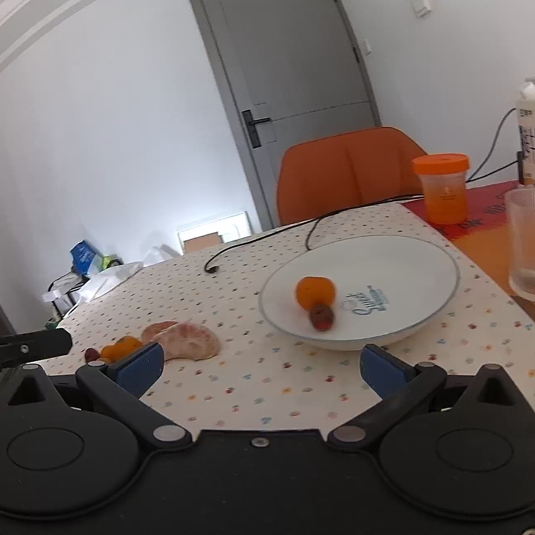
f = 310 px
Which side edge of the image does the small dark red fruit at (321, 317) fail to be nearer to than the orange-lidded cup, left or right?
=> right
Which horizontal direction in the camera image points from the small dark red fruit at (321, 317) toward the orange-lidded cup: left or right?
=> right
